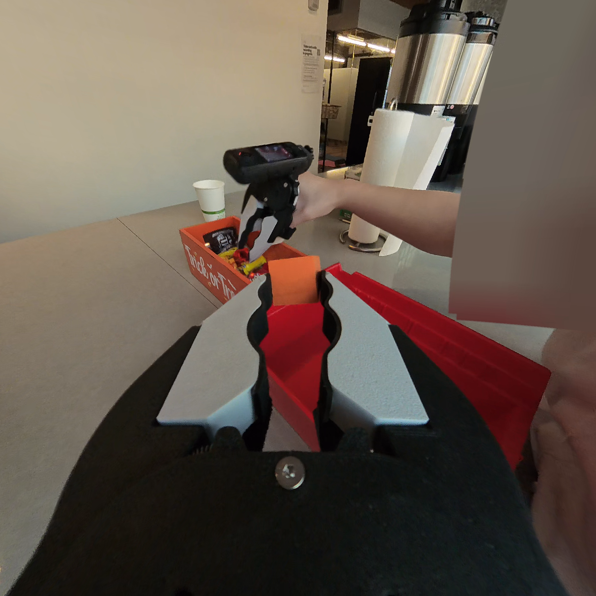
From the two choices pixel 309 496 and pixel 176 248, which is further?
pixel 176 248

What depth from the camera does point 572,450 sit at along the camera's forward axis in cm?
23.5

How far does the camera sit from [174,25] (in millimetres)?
1690

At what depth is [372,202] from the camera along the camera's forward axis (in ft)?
1.39

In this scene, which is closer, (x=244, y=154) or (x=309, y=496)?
(x=309, y=496)

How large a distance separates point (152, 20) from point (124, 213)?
4.123ft

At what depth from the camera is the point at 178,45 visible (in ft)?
5.73

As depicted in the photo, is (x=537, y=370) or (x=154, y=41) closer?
(x=537, y=370)

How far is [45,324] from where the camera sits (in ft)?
1.39

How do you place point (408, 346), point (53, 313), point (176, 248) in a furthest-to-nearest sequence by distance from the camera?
point (176, 248)
point (53, 313)
point (408, 346)

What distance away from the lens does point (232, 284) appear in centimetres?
40.2

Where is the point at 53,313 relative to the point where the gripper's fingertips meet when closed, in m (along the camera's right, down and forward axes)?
(-0.435, 0.042, 0.293)

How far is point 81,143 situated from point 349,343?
2358 mm

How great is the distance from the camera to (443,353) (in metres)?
0.33

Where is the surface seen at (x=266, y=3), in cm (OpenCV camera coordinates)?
(-25.4, -235.2, 199.6)

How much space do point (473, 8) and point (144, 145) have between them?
2327mm

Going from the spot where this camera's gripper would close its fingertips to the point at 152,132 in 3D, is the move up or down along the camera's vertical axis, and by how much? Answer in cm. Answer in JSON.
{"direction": "up", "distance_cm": 122.7}

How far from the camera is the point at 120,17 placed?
150.7 centimetres

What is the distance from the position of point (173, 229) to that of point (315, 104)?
2.86 m

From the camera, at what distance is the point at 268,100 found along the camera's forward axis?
2.38 metres

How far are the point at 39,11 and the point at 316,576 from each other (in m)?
2.41

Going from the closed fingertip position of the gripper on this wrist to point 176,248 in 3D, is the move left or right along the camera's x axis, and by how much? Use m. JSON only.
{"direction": "left", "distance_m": 0.313}

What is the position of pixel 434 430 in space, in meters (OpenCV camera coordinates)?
(0.033, 0.032, 0.061)

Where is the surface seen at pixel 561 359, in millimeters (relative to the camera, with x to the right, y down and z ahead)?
(274, 64, 260)

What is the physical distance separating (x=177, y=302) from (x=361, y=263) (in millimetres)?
417

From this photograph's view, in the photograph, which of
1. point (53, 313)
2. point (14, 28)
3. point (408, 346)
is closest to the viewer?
point (408, 346)

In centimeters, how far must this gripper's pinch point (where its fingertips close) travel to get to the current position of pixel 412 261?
55.6
